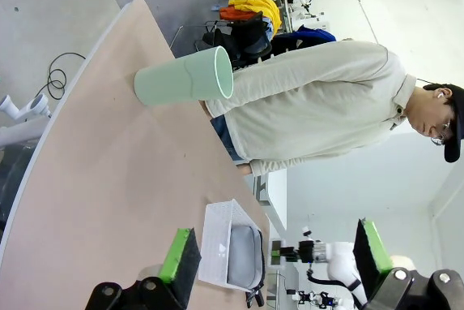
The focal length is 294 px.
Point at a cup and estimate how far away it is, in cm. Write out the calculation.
Pixel: (183, 77)
Endpoints: (181, 57), (185, 100)
Size in the image = √((185 − 181)² + (100 − 57)²) = 43 px
True size ≈ 7.1 cm
Depth = focal length × true size ÷ size in the image = 294 × 7.1 ÷ 43 = 48.5 cm
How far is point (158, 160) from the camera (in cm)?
53.7
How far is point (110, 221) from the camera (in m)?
0.389
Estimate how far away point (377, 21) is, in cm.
424.7
